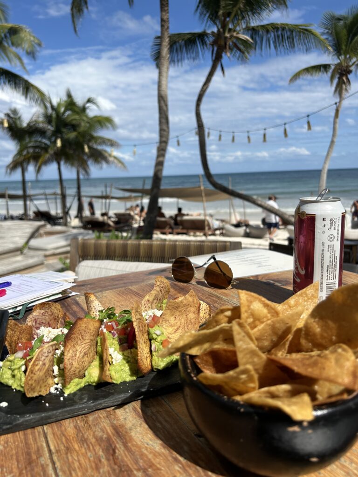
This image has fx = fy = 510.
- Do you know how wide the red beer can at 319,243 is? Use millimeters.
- 63 millimeters
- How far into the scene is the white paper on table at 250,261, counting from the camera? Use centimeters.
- 108.2 centimeters
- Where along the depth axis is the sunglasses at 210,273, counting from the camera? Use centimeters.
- 85.5 centimeters
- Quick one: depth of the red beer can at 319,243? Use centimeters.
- 65.9 centimeters
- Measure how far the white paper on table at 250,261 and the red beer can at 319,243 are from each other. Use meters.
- 0.426 meters
